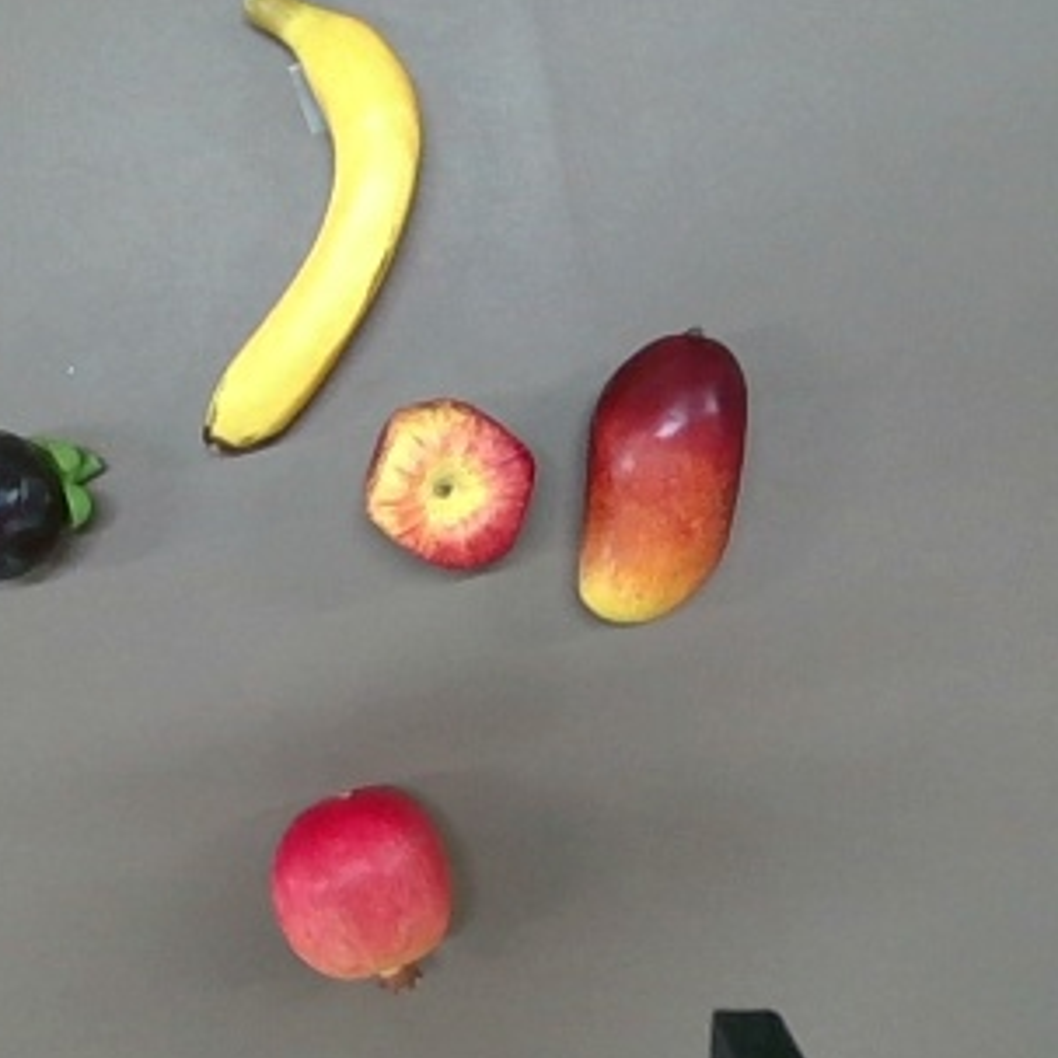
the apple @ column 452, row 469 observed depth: 54 cm
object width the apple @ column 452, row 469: 6 cm
